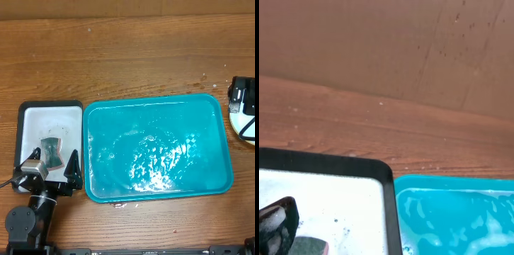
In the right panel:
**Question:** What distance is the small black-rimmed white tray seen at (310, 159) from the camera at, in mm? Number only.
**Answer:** 301

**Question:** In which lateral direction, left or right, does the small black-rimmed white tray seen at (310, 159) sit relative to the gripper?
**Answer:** left

